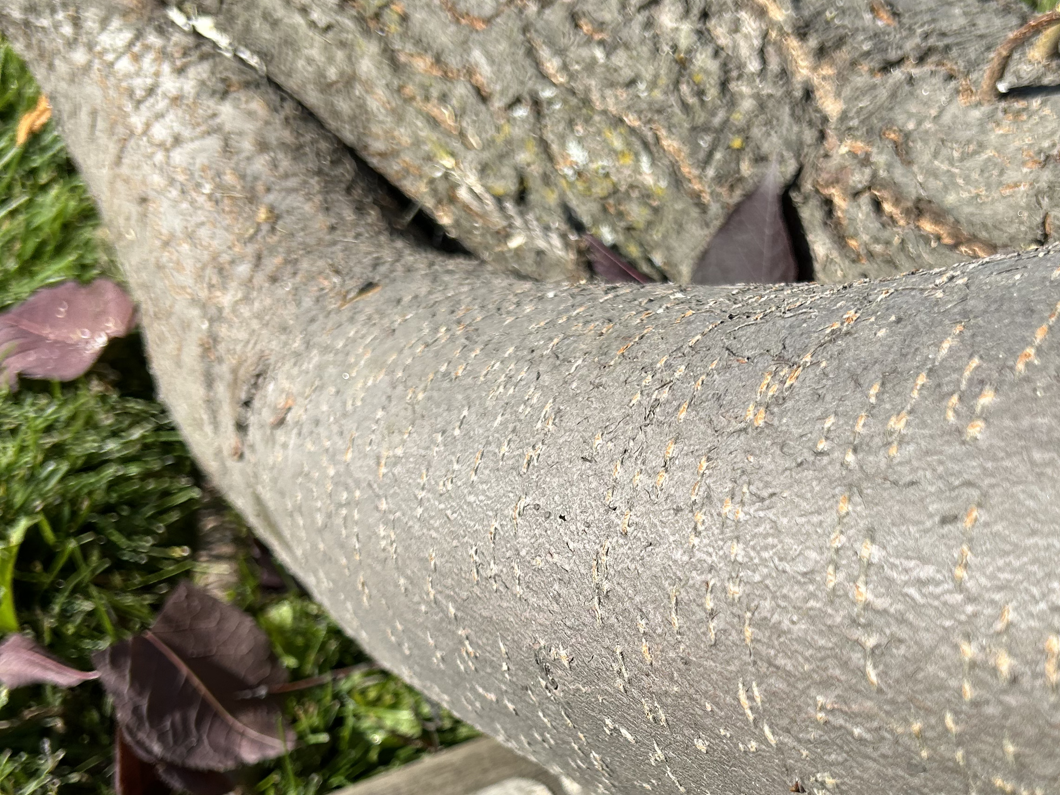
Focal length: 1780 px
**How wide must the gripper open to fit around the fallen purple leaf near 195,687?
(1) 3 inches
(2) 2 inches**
2

